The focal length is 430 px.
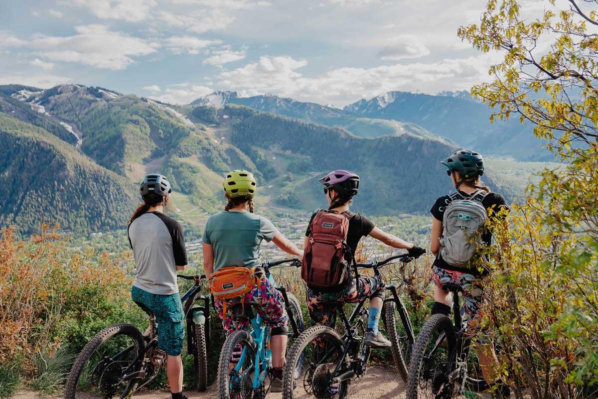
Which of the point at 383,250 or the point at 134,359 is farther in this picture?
the point at 383,250

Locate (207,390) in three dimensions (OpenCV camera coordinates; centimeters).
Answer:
(-119, 248, 561)

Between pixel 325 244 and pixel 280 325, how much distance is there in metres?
1.07

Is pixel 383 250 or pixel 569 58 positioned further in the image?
pixel 383 250

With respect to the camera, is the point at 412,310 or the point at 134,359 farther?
the point at 412,310

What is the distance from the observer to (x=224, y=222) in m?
4.34

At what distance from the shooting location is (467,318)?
4.40m

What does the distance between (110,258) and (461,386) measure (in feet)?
21.9

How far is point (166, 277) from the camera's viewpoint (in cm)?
436

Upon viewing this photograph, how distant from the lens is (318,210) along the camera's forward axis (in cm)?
441

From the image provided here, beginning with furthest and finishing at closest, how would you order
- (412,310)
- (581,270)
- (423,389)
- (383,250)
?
(383,250)
(412,310)
(423,389)
(581,270)

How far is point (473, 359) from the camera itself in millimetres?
5633

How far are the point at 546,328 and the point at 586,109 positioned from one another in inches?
63.1

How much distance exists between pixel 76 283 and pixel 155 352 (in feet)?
9.98

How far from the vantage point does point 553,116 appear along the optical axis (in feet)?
12.9

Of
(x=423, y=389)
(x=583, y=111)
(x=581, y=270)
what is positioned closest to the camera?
(x=581, y=270)

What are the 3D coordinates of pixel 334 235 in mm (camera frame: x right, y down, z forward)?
(337, 345, 4156)

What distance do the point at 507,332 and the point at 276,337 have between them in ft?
7.40

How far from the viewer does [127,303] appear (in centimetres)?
712

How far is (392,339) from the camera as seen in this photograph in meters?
5.15

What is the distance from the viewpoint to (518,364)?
3.28 meters

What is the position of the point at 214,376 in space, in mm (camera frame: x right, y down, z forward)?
(-1158, 2417, 5898)

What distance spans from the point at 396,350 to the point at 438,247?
157 cm
